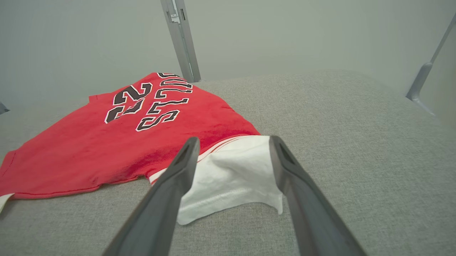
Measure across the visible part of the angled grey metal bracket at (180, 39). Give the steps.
Physical span: about 6.5 cm
Endpoints: (172, 42), (191, 37)
Span in the image = sqrt((191 - 172)^2 + (42 - 37)^2) = 20 px
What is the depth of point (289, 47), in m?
0.606
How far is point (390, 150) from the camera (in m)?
0.208
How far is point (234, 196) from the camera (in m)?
0.179
